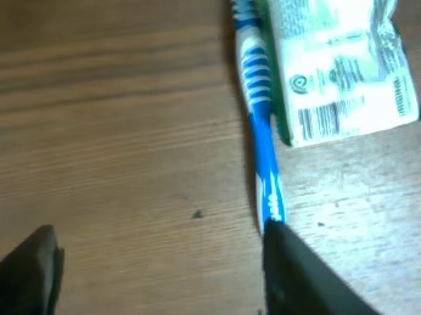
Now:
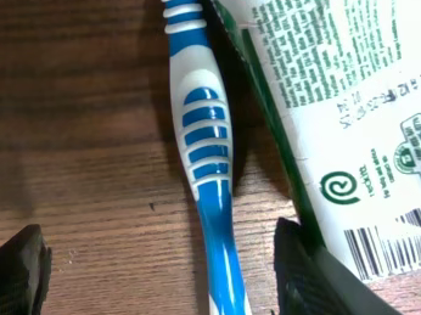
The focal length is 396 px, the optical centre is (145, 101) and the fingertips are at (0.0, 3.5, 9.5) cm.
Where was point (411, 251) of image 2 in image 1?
[329, 126]
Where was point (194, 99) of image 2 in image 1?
[249, 53]
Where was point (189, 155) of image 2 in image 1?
[246, 85]
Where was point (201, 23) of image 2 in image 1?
[252, 15]
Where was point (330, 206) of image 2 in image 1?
[292, 93]
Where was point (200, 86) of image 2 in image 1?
[253, 46]
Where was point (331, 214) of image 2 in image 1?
[292, 99]
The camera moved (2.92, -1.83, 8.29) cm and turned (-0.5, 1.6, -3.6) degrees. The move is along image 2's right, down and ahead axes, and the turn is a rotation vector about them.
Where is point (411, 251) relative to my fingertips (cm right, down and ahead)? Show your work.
Match in image 1: (329, 126)
Lens distortion: small
Without the rotation = (329, 126) rotated by (0.5, -1.6, 3.6) degrees = (314, 133)
Shift in y = 133 − 251 = -118 px
Pixels from centre = 133 − 101 = 32 px
Depth = (focal length × move down − pixels from centre × move ahead) ÷ shift = (396 × (-1.83) − 32 × 8.29) ÷ (-118) = (-724.68 − 265.28) ÷ (-118) = -989.96 ÷ (-118) = 8.4 cm
Right of the camera = (x − centre x) × depth ÷ focal length = (411 − 145) × 8.4 ÷ 396 = 5.6 cm
Down from the camera = (y − centre y) × depth ÷ focal length = (251 − 101) × 8.4 ÷ 396 = 3.2 cm
Offset = (right, down, depth) − fingertips = (5.6, 3.2, 8.4) − (0.0, 3.5, 9.5) = (5.6, -0.3, -1.1) cm
Would the fingertips close on that exact spot? no
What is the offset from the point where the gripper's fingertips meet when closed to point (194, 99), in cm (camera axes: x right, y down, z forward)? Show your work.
Match in image 1: (249, 53)
Lens distortion: small
Without the rotation = (249, 53) rotated by (0.5, -1.6, 3.6) degrees = (240, 56)
Shift in x = 240 − 194 = 46 px
Pixels from centre = 240 − 145 = 95 px
Depth = (focal length × move right − pixels from centre × move ahead) ÷ shift = (396 × 2.92 − 95 × 8.29) ÷ 46 = (1156.32 − 787.55) ÷ 46 = 368.77 ÷ 46 = 8.0 cm
Right of the camera = (x − centre x) × depth ÷ focal length = (194 − 145) × 8.0 ÷ 396 = 1.0 cm
Down from the camera = (y − centre y) × depth ÷ focal length = (99 − 101) × 8.0 ÷ 396 = 0.0 cm
Offset = (right, down, depth) − fingertips = (1.0, 0.0, 8.0) − (0.0, 3.5, 9.5) = (1.0, -3.5, -1.5) cm
Would the fingertips close on that exact spot? no
